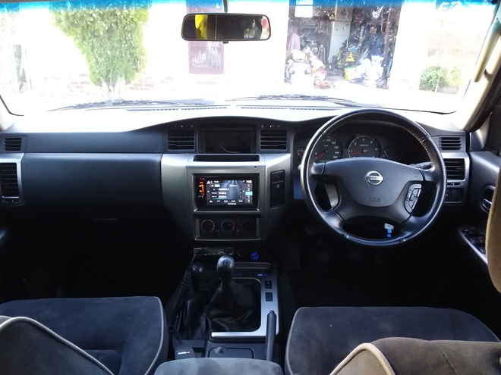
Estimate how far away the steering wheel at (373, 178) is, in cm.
112.5
